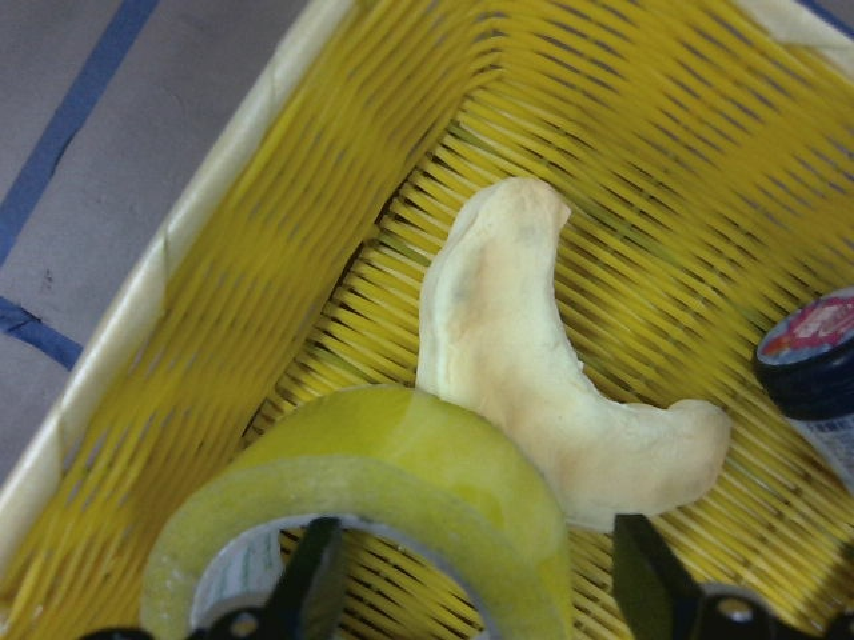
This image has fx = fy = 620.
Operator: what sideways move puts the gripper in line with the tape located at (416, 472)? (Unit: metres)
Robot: left by 0.015 metres
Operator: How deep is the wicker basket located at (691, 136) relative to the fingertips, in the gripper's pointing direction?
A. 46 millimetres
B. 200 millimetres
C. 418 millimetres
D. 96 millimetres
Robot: A
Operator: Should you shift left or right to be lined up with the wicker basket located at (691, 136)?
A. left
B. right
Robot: B
